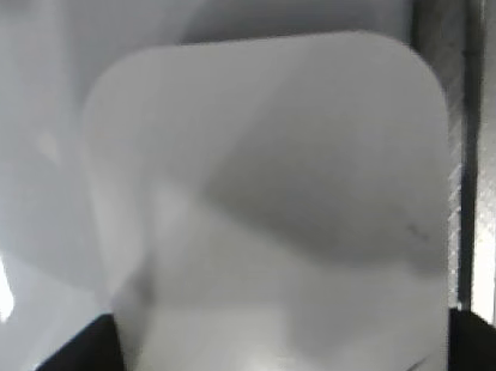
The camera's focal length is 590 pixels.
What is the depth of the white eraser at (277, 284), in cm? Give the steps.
Physical size: about 6.1 cm
Opposite edges: (112, 284), (448, 284)
Size in pixels = 448 - 112 = 336 px
Distance from the camera = focal length * physical size / size in pixels = 590 * 6.1 / 336 = 10.7 cm
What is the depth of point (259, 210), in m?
0.10
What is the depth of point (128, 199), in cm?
10.4
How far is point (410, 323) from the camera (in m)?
0.11
